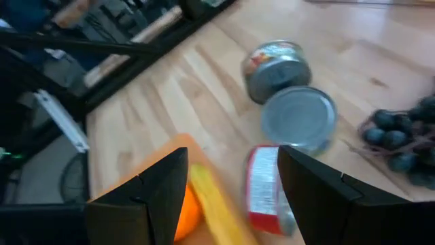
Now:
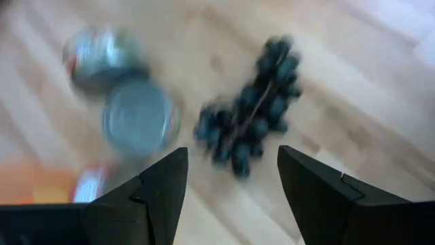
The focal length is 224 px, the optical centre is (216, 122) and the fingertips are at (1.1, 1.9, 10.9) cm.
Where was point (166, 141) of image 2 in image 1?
[325, 144]
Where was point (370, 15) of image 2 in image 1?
out of view
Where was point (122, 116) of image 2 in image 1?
[279, 119]
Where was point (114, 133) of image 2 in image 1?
[270, 132]
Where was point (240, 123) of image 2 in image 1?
[424, 133]
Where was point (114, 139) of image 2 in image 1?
[270, 137]
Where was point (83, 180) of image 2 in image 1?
[255, 154]
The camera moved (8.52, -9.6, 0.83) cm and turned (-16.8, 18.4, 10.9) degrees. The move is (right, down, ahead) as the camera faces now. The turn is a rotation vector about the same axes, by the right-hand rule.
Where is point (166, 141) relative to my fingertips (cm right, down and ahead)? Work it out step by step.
In image 1: (325, 144)
Lens distortion: small
Corrected for the turn = (325, 144) rotated by (16.8, -18.4, -10.9) degrees = (243, 65)
Shift in x = 243 - 166 = 77 px
Pixels from centre = 243 - 216 = 27 px
Depth = (focal length * move right - pixels from centre * move ahead) / shift = (224 * 8.52 - 27 * 0.83) / 77 = (1908.48 - 22.41) / 77 = 1886.07 / 77 = 24.5 cm
Right of the camera ≈ -5.6 cm
Down from the camera ≈ 2.2 cm
Offset = (right, down, depth) - fingertips = (-5.6, 2.2, 24.5) - (1.1, 1.9, 10.9) = (-6.7, 0.3, 13.6) cm
Between the fingers? no
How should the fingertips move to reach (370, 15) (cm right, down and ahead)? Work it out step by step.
In image 1: out of view, so can't triangulate
Depth by eye ≈ 24.2 cm
Right of the camera ≈ 16.9 cm
Down from the camera ≈ -11.7 cm
Offset = (right, down, depth) - fingertips = (16.9, -11.7, 24.2) - (1.1, 1.9, 10.9) = (15.8, -13.6, 13.3) cm
Between the fingers? no
